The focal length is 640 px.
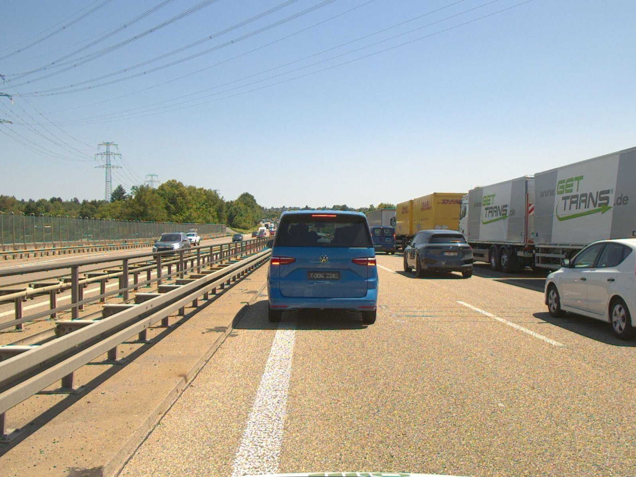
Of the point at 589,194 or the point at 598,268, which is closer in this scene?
the point at 598,268

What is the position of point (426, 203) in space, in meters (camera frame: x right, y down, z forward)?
(7.49, -2.33, 44.32)

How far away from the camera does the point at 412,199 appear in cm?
5082

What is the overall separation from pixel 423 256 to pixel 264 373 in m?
16.6

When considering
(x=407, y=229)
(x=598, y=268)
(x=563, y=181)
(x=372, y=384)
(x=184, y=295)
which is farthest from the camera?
(x=407, y=229)

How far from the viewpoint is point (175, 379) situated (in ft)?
21.1

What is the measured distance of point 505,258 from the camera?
1038 inches

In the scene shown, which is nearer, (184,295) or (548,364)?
(548,364)

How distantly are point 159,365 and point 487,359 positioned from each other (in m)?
3.92

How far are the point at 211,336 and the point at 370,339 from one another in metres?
2.29

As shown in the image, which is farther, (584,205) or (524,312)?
(584,205)

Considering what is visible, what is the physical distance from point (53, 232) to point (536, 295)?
5345 centimetres

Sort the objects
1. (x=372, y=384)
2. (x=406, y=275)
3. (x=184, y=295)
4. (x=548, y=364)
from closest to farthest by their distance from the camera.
(x=372, y=384), (x=548, y=364), (x=184, y=295), (x=406, y=275)

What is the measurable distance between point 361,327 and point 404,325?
2.67 ft

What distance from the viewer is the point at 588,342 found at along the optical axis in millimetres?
9545

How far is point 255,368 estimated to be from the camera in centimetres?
737

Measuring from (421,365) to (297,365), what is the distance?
1.46 meters

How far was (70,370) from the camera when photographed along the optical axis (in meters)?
4.81

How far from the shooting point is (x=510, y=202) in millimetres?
25837

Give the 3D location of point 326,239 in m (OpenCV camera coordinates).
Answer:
(0.14, 0.02, 10.39)

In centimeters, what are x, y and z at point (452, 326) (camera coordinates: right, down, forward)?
(228, 142, 1081)

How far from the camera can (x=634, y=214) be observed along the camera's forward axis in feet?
52.8

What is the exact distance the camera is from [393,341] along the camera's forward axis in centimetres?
917
